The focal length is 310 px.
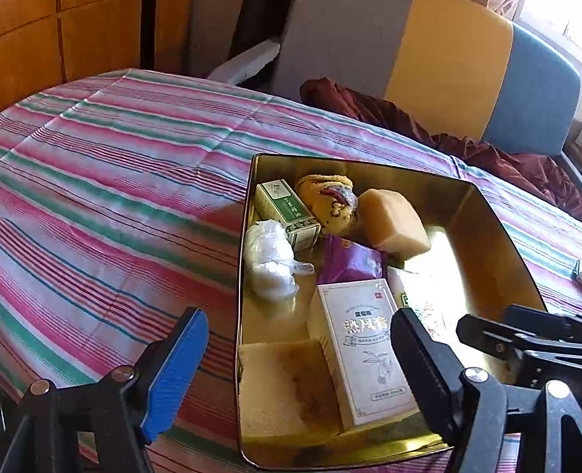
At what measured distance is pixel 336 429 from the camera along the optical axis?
0.506ft

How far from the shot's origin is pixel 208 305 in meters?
0.239

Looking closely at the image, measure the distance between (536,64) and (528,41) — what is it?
0.286 ft

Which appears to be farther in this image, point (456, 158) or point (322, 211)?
point (456, 158)

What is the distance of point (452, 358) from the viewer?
7.8 centimetres

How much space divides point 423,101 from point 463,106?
144 millimetres

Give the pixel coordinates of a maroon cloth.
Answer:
(473,147)

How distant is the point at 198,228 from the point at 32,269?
0.582ft

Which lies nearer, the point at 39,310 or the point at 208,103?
the point at 39,310

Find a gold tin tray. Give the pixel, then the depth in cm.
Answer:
(497, 237), 28.9 cm

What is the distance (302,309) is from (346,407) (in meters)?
0.107

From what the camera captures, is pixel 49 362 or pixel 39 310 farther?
pixel 39 310

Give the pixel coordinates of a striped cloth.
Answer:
(93, 186)

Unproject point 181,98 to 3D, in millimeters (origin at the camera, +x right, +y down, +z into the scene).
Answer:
(-191, -236, 476)

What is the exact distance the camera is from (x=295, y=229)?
0.266m

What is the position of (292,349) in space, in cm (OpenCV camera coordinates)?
(0.1, 7.2, 18.8)

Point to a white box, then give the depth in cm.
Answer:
(365, 358), 16.7 cm

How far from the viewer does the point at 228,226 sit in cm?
29.9

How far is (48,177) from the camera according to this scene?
0.991 feet

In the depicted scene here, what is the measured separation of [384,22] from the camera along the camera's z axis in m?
0.772

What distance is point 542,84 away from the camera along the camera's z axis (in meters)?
0.719
